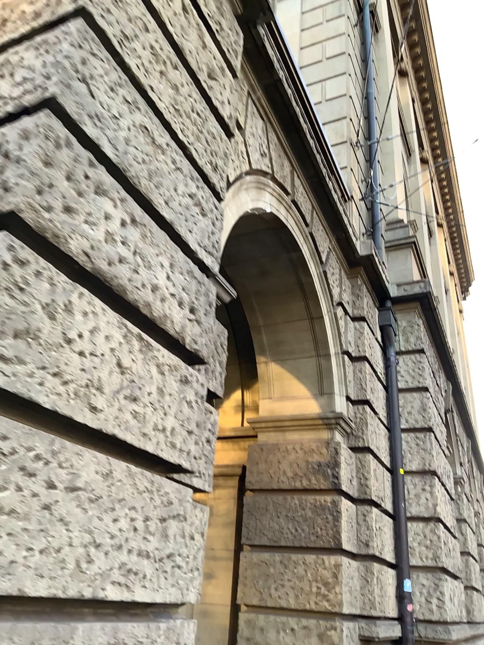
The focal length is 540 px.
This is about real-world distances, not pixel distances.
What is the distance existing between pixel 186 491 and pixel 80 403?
0.83m

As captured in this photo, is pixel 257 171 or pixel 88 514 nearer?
pixel 88 514

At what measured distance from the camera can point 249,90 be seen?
4277 millimetres

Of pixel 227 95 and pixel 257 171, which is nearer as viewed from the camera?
pixel 227 95

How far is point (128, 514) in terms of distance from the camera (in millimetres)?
1896

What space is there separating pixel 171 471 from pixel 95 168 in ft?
4.32

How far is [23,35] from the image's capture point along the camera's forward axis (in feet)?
7.24

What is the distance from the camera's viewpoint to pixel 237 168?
147 inches

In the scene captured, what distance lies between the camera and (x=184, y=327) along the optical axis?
244 centimetres

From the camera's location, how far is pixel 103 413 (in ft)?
6.11

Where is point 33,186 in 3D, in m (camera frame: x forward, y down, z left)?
(1.72, -0.41, 0.67)

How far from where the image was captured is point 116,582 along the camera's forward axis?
1.79 metres

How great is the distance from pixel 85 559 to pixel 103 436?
0.41 meters

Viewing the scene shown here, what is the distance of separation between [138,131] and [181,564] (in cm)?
182

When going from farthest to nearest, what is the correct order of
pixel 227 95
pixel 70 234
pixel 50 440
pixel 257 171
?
pixel 257 171, pixel 227 95, pixel 70 234, pixel 50 440

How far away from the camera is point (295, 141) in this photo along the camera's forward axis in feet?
16.1

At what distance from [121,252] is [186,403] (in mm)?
776

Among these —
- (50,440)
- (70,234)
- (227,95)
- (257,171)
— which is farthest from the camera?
(257,171)

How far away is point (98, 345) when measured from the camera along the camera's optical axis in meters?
1.88

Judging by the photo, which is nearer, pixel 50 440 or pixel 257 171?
pixel 50 440

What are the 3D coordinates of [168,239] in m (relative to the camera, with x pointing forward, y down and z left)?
(2.43, -0.35, 0.33)

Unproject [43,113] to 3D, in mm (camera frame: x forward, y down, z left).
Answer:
(1842, -696, 681)

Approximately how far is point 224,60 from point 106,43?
1.41 meters
